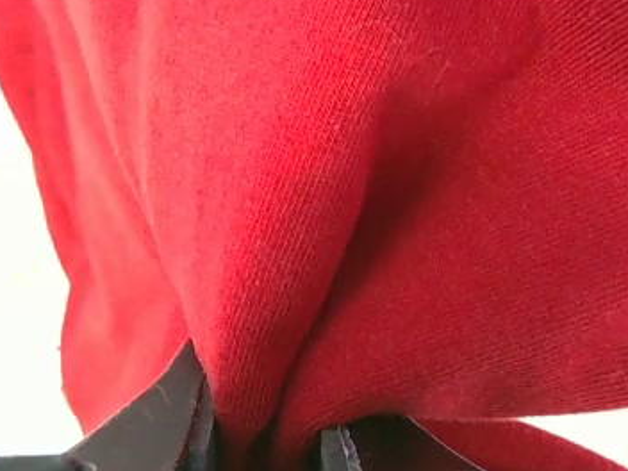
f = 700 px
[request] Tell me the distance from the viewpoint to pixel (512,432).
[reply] 10.0cm
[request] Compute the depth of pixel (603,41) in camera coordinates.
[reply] 9.5cm
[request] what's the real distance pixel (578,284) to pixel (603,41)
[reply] 3.3cm
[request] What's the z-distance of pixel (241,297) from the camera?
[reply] 9.7cm
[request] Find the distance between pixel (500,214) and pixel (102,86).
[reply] 7.8cm
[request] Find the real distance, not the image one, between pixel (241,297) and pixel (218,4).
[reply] 4.4cm
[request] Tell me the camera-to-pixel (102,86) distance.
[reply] 12.8cm
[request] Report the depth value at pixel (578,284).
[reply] 9.0cm
